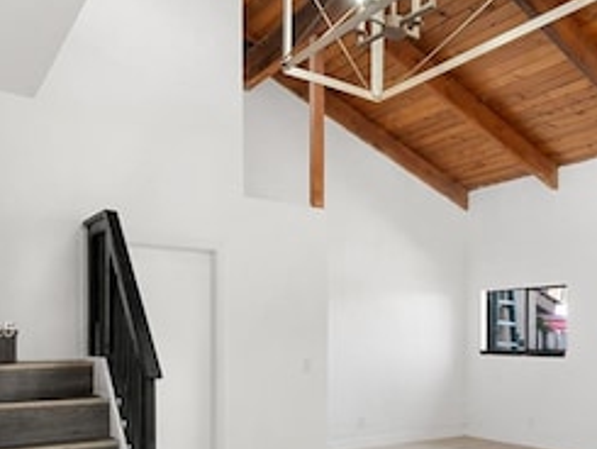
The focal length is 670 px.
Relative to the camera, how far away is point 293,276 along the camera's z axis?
5842 mm

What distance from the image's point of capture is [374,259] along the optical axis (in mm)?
8118

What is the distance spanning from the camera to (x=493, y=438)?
775 cm

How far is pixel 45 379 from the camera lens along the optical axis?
4320mm

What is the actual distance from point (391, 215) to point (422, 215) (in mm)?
457

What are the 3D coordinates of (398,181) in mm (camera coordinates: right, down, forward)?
(1264, -511, 8401)

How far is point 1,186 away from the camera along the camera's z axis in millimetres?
5192

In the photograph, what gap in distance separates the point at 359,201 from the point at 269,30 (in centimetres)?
207

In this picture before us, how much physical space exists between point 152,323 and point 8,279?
0.92m

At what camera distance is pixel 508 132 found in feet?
22.8

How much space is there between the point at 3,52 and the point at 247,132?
4.22 metres

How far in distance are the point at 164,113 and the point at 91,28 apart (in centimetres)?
70

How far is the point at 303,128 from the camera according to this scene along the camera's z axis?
8.02m

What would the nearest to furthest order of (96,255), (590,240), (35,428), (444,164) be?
1. (35,428)
2. (96,255)
3. (590,240)
4. (444,164)

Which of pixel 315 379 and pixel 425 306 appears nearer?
pixel 315 379

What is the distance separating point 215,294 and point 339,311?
256 cm

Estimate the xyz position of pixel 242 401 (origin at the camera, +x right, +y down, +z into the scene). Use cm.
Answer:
(-42, 141, 545)

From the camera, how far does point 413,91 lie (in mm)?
7072

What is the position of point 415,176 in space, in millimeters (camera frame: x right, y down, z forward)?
(1488, -583, 8472)

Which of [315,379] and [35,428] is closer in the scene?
[35,428]

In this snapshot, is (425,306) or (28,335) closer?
(28,335)

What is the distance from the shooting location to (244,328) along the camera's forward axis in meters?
5.61

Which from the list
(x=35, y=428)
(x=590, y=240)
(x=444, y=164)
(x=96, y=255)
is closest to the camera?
(x=35, y=428)
